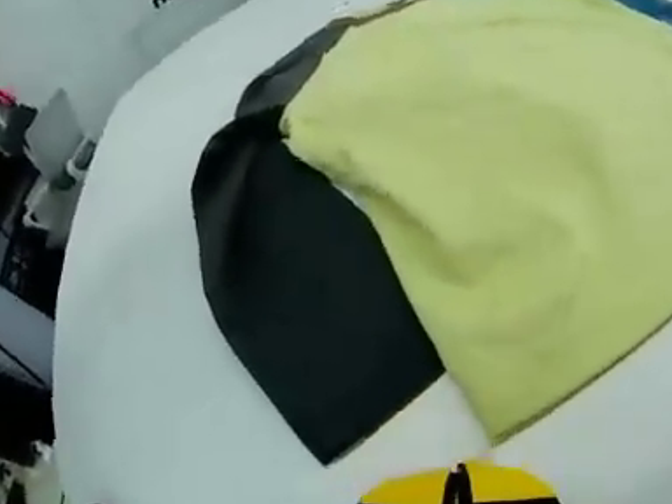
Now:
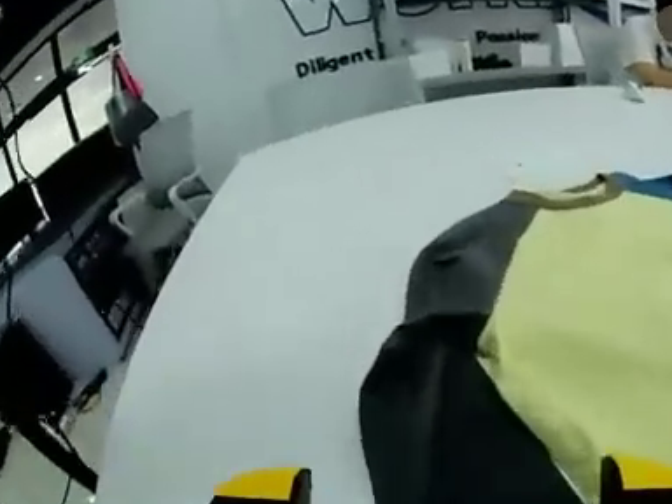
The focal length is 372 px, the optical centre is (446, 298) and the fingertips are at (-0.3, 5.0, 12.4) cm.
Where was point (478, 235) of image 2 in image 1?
[291, 63]
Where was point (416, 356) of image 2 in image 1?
[228, 155]
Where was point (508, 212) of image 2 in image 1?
[321, 38]
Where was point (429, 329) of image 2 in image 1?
[243, 132]
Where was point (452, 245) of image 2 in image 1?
[268, 75]
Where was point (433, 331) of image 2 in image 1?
[247, 133]
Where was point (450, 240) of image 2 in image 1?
[268, 73]
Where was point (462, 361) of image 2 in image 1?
[270, 147]
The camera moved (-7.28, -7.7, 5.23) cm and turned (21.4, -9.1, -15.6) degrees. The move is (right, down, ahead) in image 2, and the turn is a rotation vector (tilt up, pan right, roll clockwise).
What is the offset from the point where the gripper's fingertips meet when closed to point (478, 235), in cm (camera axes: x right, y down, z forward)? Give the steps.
Match in image 1: (291, 63)
Lens distortion: too large to triangulate
Depth ≈ 32.0 cm
Right of the camera = (x − centre x) × depth / focal length = (478 − 446) × 32.0 / 372 = 2.8 cm
Down from the camera = (y − centre y) × depth / focal length = (235 − 298) × 32.0 / 372 = -5.4 cm
From the fingertips = (right, down, depth) − fingertips = (2.8, -5.4, 32.0) − (-0.3, 5.0, 12.4) = (3.1, -10.4, 19.6) cm
Between the fingers? no
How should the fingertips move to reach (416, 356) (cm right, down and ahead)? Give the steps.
Match in image 1: (228, 155)
Lens distortion: too large to triangulate
Depth ≈ 20.5 cm
Right of the camera = (x − centre x) × depth / focal length = (416 − 446) × 20.5 / 372 = -1.7 cm
Down from the camera = (y − centre y) × depth / focal length = (356 − 298) × 20.5 / 372 = 3.2 cm
From the fingertips = (right, down, depth) − fingertips = (-1.7, 3.2, 20.5) − (-0.3, 5.0, 12.4) = (-1.4, -1.8, 8.1) cm
Between the fingers? no
